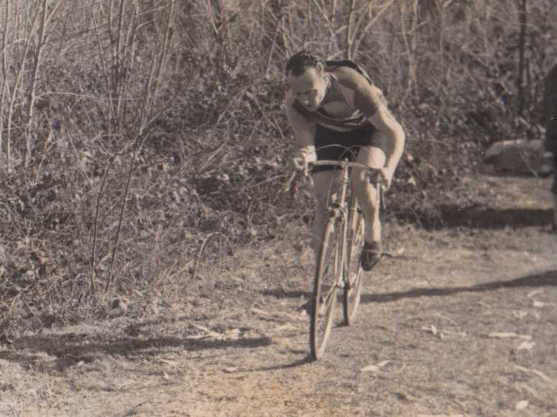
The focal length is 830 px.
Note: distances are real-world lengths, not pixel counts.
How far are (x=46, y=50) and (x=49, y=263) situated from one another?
6.11 feet

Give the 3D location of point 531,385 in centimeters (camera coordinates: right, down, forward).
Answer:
(160, 112, 526)

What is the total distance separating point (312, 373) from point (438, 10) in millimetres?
6677

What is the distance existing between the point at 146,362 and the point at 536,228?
6077 mm

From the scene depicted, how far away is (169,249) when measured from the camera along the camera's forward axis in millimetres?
7099

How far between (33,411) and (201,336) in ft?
5.53

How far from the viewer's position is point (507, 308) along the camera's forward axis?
23.3 feet

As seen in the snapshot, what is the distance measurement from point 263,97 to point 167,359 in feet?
11.7

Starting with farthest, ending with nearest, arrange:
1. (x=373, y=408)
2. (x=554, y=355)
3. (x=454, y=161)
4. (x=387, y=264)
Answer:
(x=454, y=161)
(x=387, y=264)
(x=554, y=355)
(x=373, y=408)

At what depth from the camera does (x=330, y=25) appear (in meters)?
8.62

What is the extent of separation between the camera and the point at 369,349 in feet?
19.5

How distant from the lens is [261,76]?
8495 mm

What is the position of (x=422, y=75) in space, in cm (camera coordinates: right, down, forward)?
(185, -171, 1068)

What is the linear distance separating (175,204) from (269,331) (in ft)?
4.74

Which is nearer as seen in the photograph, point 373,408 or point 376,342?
point 373,408

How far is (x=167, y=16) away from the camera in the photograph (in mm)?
6967

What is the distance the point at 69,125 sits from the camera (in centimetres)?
673

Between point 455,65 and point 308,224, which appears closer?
point 308,224

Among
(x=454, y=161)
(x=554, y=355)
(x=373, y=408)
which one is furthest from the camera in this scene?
(x=454, y=161)

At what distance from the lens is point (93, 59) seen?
23.2 feet

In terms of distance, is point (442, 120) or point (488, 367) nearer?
point (488, 367)

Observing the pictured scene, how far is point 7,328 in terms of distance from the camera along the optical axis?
566 centimetres

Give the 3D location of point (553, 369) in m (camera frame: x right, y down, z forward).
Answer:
(1.85, 1.09, 5.61)
